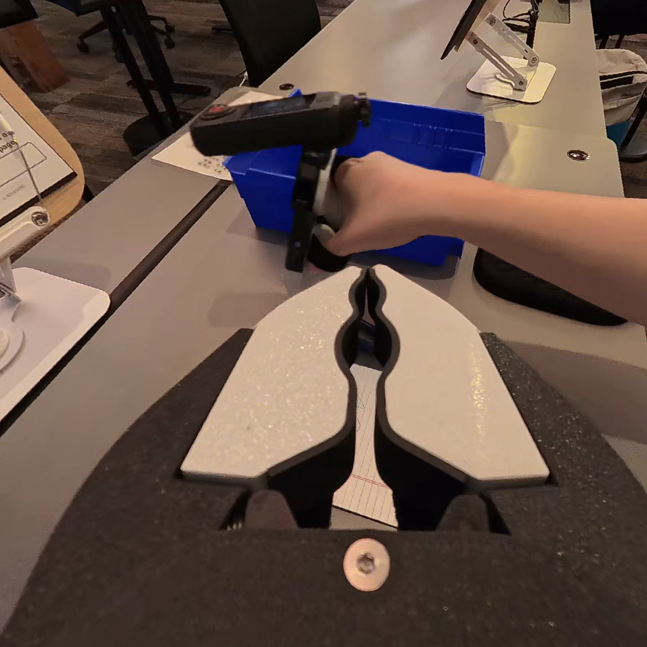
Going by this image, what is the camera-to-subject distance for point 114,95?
8.080ft

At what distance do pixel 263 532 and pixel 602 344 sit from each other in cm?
44.6

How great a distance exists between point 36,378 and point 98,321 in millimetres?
79

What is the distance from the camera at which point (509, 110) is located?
72.6 centimetres

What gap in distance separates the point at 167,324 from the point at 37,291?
17.3 cm

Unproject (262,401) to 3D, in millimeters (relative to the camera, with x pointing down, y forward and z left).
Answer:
(15, 80, 11)

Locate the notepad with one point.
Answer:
[364,471]

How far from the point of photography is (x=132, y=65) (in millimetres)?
1769

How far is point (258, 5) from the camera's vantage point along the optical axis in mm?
1075

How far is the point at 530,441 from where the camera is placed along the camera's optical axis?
0.222 feet

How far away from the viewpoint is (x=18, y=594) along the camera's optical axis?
32.7 cm

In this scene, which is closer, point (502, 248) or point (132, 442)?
point (132, 442)

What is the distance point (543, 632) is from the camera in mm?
44

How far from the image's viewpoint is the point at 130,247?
1.778ft

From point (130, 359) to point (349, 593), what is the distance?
0.44 meters

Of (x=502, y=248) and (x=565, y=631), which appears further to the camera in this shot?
(x=502, y=248)

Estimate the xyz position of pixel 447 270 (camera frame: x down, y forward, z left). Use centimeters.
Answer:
(-6.8, 46.2, -15.7)
